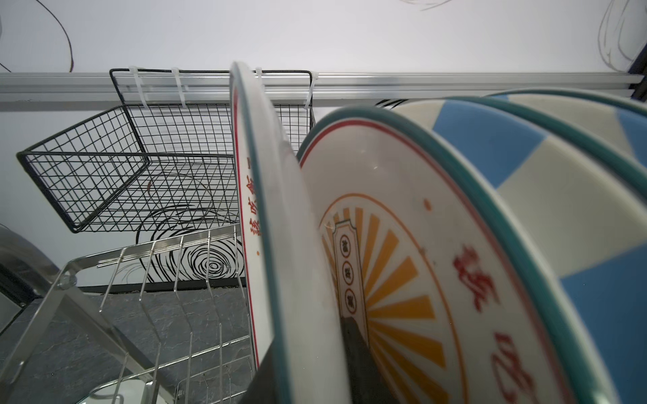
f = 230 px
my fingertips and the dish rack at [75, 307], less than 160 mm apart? nope
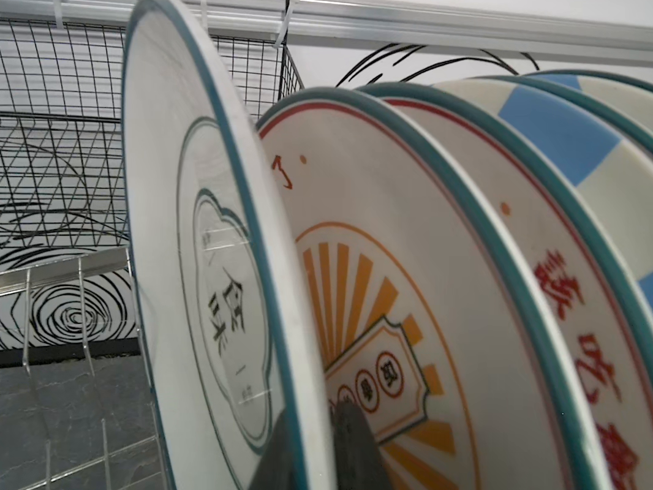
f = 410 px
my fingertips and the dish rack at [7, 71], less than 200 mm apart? nope
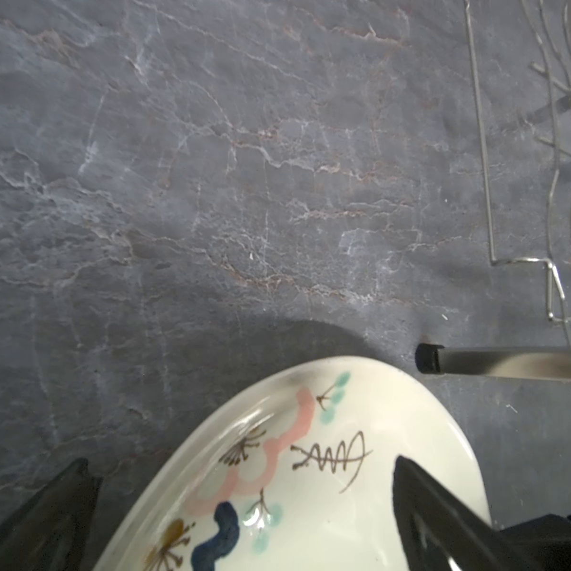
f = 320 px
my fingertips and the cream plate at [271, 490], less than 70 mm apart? yep
